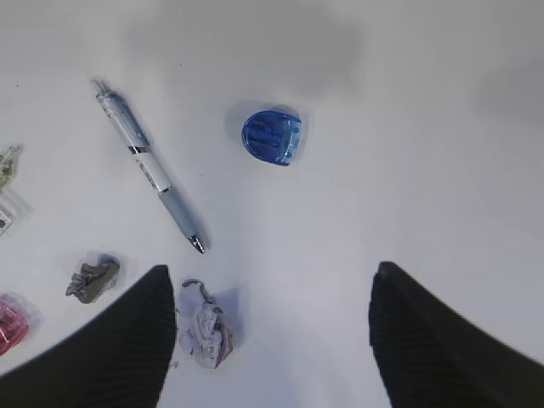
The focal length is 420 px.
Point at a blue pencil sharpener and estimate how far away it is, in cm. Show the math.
Location: (270, 133)
Endpoints: (242, 129), (298, 143)
Span in pixels = √((298 - 242)² + (143 - 129)²) = 58 px
Physical span ≈ 4.1 cm
Depth = focal length · physical span / span in pixels = 420 · 4.1 / 58 = 29.7 cm
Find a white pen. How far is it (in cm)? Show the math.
Location: (114, 105)
Endpoints: (98, 80), (204, 248)
Span in pixels = √((204 - 98)² + (248 - 80)²) = 199 px
Physical span ≈ 14.7 cm
Depth = focal length · physical span / span in pixels = 420 · 14.7 / 199 = 31.0 cm
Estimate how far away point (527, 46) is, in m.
0.295
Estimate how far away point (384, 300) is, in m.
0.106
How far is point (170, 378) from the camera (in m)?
0.334
